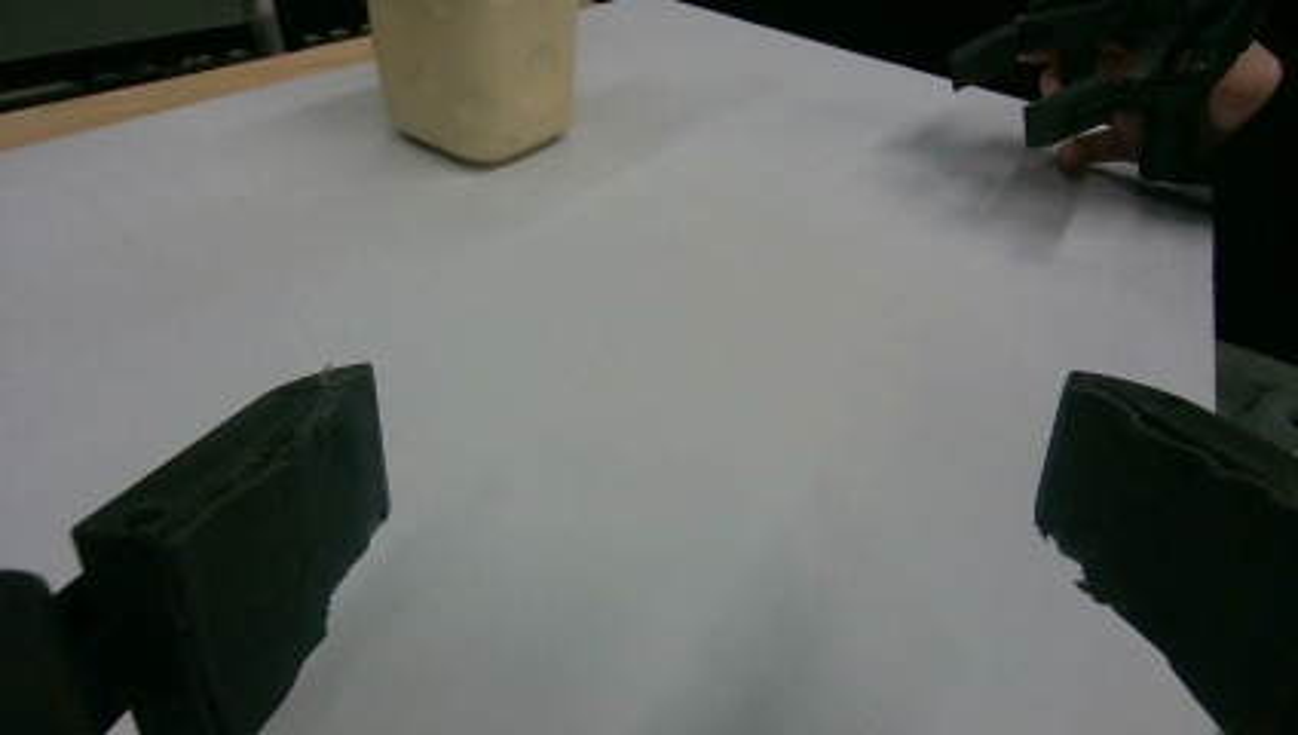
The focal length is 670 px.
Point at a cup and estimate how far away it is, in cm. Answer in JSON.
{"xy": [476, 75], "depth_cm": 30.8}
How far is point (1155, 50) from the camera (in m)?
0.318
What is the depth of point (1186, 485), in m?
0.068
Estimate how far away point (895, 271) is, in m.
0.313
